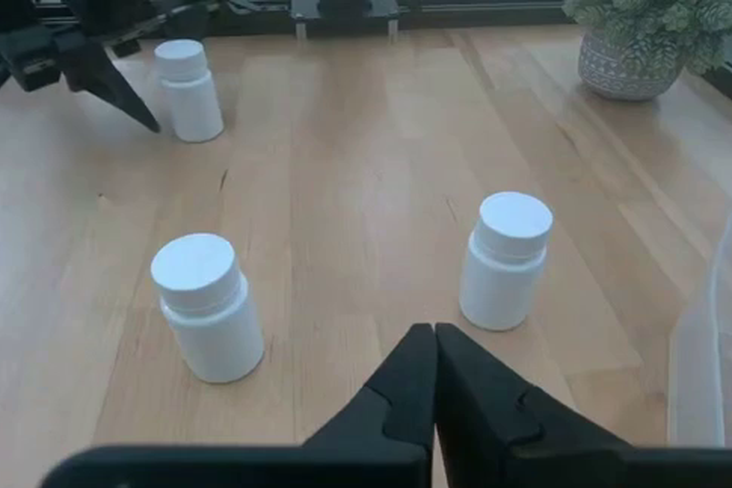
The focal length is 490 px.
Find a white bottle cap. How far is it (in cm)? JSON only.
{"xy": [196, 274], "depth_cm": 20.9}
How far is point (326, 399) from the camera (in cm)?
24.4
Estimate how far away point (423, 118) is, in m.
0.44
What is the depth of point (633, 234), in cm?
33.6
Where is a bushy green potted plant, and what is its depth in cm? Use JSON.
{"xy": [652, 37], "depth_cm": 39.6}
